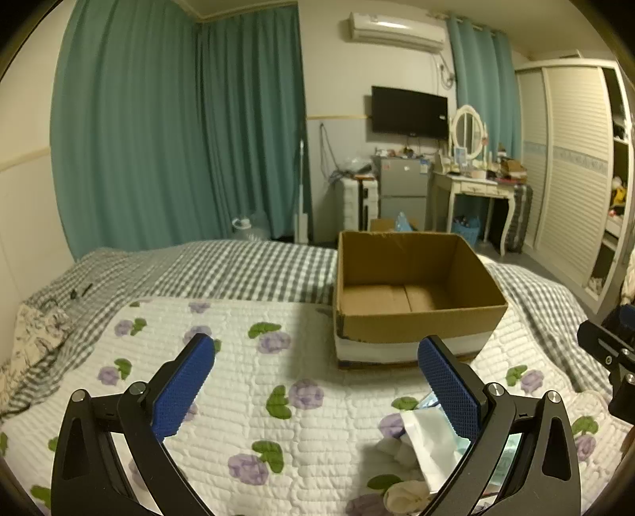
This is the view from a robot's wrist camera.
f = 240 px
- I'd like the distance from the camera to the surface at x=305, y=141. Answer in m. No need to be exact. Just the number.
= 1.9
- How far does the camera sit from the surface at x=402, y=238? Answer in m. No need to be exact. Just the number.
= 0.4
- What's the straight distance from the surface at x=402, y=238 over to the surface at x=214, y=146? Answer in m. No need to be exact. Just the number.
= 2.1
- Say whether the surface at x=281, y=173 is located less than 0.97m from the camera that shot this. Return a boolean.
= false
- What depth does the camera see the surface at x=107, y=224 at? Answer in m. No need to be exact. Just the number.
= 0.9
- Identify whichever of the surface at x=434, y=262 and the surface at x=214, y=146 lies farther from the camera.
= surface at x=214, y=146
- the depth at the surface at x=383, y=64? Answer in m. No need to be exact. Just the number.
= 1.5
